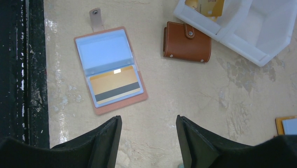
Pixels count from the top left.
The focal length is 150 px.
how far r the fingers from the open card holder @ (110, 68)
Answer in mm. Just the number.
180

